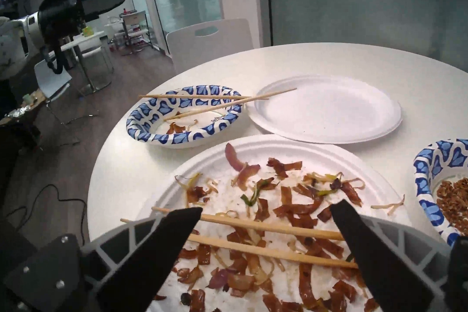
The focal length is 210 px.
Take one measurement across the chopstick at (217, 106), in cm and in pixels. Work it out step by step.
True span ≈ 26.2 cm
Edges: (163, 119), (296, 88)
Span in pixels = √((296 - 163)² + (119 - 88)²) = 137 px
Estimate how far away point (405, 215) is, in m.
0.177
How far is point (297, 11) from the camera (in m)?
1.030
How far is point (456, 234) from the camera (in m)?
0.135
